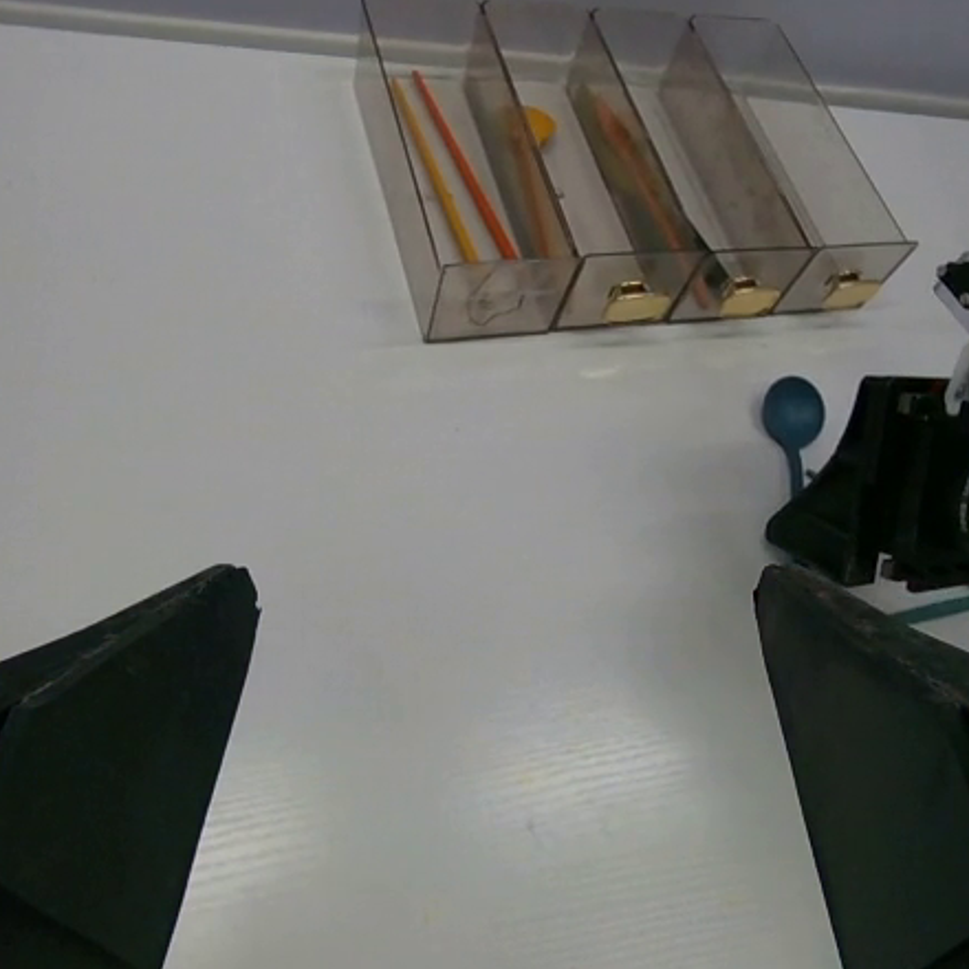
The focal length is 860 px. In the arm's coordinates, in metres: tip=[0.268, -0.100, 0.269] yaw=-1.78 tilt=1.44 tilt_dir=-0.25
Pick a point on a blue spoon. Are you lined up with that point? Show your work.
Blue spoon: at (791, 410)
Going straight down, the gripper lands at: (374, 828)
Offset right in the picture ≈ 0.222 m
Offset up in the picture ≈ 0.239 m
Picture right, in the arm's axes = (cos(yaw), sin(yaw)) = (cos(-1.78), sin(-1.78)) = (-0.208, -0.978)
Picture up, in the arm's axes = (-sin(yaw), cos(yaw)) = (0.978, -0.208)
Move = offset right × picture right + offset up × picture up = 0.222 × (-0.208, -0.978) + 0.239 × (0.978, -0.208) = (0.188, -0.267) m
Target = tip + move = (0.268, -0.100) + (0.188, -0.267) = (0.456, -0.367) m
Distance to move = √(0.188² + (-0.267)²) = 0.327 m
Lined up (within 0.02 m)? 0.327 ≥ 0.02, so no
